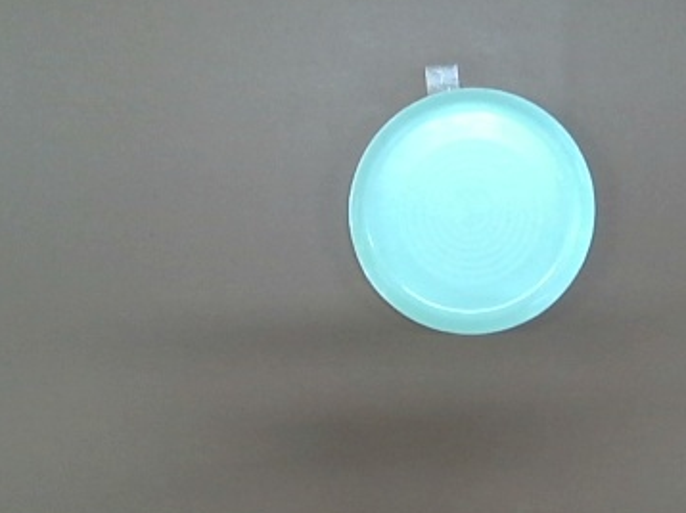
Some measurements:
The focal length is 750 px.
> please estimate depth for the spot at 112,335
0.609 meters
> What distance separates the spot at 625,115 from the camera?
0.550 meters
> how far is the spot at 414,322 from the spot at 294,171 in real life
0.150 meters
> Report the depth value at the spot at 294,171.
0.579 meters
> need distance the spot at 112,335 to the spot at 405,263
0.241 meters
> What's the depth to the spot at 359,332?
0.589 meters
